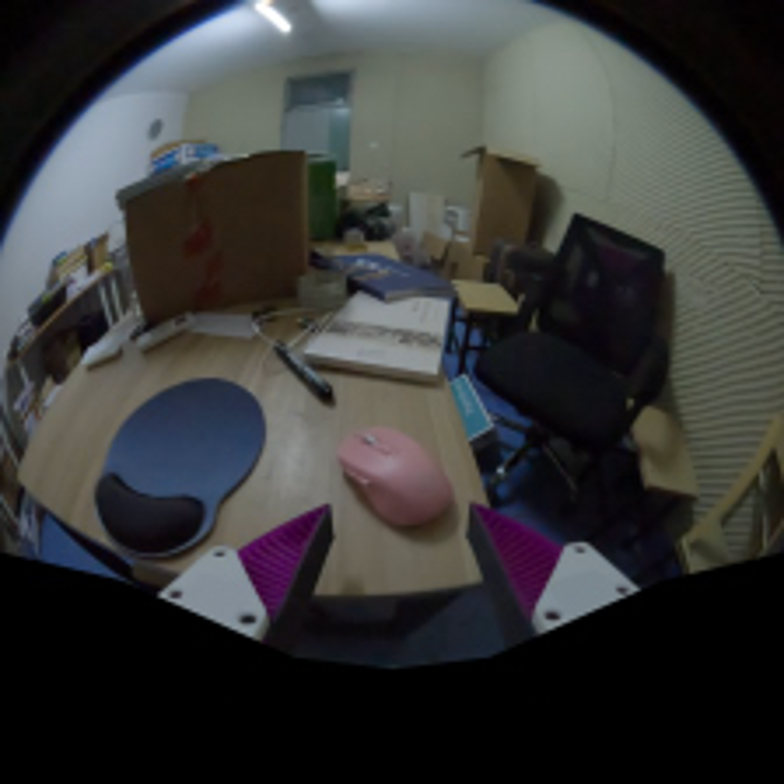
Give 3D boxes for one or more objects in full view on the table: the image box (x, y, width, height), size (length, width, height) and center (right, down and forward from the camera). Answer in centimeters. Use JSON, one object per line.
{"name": "pink computer mouse", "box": [340, 427, 112, 98], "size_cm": [9.8, 5.7, 3.6], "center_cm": [0.0, 7.0, 24.7]}

